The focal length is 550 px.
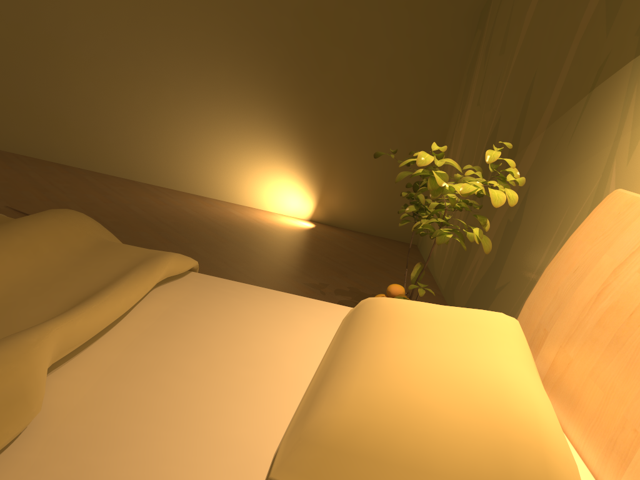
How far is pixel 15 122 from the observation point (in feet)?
14.3

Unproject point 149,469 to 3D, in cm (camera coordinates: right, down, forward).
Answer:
(-25, 33, 80)

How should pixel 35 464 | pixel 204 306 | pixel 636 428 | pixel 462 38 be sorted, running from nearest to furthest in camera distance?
pixel 35 464
pixel 636 428
pixel 204 306
pixel 462 38

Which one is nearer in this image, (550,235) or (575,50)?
(550,235)

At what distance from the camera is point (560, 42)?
2.33 metres

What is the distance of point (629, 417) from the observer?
3.33 feet

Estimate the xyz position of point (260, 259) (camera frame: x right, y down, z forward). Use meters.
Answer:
(-0.34, 0.11, 3.18)

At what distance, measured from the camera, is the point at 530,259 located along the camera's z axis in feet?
6.96

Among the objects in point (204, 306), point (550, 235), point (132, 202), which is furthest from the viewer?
point (132, 202)

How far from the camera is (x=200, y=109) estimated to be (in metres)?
4.28

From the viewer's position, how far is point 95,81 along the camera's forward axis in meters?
4.26

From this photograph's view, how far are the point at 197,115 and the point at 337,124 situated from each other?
1.09 m

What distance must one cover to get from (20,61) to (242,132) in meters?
1.78

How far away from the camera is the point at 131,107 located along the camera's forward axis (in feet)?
14.1

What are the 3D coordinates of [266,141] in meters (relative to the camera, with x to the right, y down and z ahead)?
(-0.42, -0.77, 4.32)

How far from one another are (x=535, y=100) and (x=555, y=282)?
1277 millimetres

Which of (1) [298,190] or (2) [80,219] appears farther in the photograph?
(1) [298,190]

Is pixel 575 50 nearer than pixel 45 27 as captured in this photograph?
Yes

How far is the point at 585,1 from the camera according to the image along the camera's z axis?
7.09ft

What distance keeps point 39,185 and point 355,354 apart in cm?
329

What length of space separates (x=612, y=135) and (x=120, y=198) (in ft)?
10.1

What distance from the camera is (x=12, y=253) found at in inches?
49.1

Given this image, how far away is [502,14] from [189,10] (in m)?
2.23
